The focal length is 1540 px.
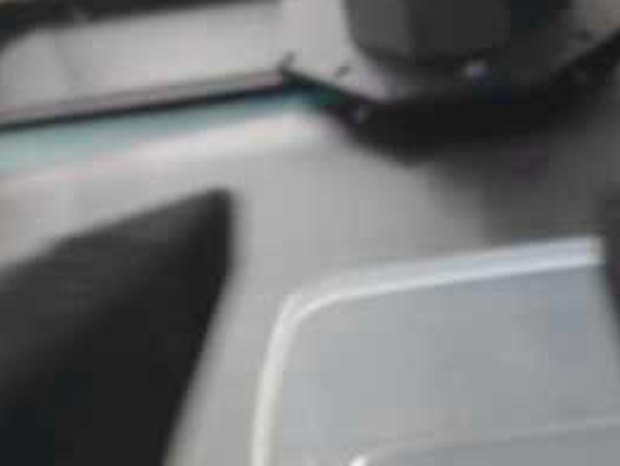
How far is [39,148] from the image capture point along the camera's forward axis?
776 mm

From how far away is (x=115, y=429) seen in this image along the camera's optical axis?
126mm

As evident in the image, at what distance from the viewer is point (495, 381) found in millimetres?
553

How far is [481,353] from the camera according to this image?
554mm

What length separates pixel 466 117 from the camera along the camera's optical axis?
2.393ft

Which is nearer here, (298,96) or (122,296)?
(122,296)

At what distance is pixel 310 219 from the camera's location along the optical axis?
0.685 m

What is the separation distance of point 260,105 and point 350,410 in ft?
0.837

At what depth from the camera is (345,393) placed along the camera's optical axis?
55.3 centimetres

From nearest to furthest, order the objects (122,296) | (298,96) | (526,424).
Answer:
1. (122,296)
2. (526,424)
3. (298,96)

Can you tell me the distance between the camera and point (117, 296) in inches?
4.59

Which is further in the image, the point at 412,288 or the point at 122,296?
the point at 412,288

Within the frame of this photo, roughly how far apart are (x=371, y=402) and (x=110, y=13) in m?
0.432

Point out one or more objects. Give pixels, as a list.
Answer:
- container (281, 407)

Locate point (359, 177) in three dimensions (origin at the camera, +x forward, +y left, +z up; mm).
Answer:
(705, -23, 26)

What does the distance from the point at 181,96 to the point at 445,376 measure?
0.287m

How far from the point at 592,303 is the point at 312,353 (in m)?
0.102

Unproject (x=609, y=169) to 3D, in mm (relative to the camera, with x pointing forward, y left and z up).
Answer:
(675, -132, 28)
